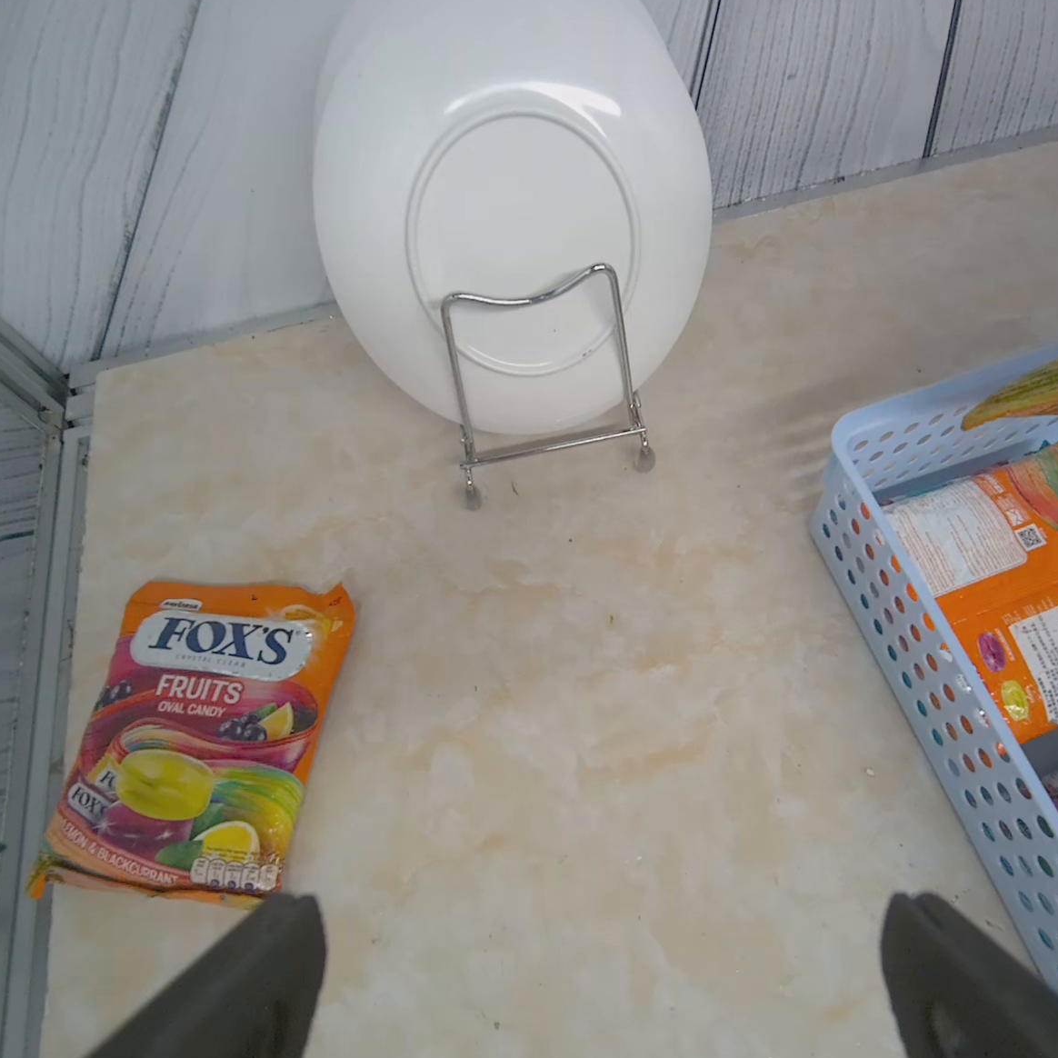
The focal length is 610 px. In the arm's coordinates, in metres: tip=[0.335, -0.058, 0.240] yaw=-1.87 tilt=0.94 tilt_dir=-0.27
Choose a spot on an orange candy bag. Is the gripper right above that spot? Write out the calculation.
Orange candy bag: at (176, 811)
Where the gripper would land: (598, 899)
Error right in the picture ~ -0.206 m
Error up in the picture ~ 0.036 m
Picture right, in the arm's axes = (cos(yaw), sin(yaw)) = (cos(-1.87), sin(-1.87)) = (-0.295, -0.956)
Picture up, in the arm's axes = (-sin(yaw), cos(yaw)) = (0.956, -0.295)
Move = error right * picture right + error up * picture up = -0.206 * (-0.295, -0.956) + 0.036 * (0.956, -0.295) = (0.095, 0.186) m
New position = tip + move = (0.335, -0.058) + (0.095, 0.186) = (0.430, 0.128) m
Distance to move = sqrt(0.095**2 + 0.186**2) = 0.209 m
Lined up (within 0.02 m)? 0.209 >= 0.02, so no
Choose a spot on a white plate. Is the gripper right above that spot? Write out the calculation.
White plate: at (510, 152)
Where the gripper would land: (598, 899)
Error right in the picture ~ -0.034 m
Error up in the picture ~ 0.275 m
Picture right, in the arm's axes = (cos(yaw), sin(yaw)) = (cos(-1.87), sin(-1.87)) = (-0.295, -0.956)
Picture up, in the arm's axes = (-sin(yaw), cos(yaw)) = (0.956, -0.295)
Move = error right * picture right + error up * picture up = -0.034 * (-0.295, -0.956) + 0.275 * (0.956, -0.295) = (0.273, -0.049) m
New position = tip + move = (0.335, -0.058) + (0.273, -0.049) = (0.608, -0.107) m
Distance to move = sqrt(0.273**2 + (-0.049)**2) = 0.277 m
Lined up (within 0.02 m)? 0.277 >= 0.02, so no
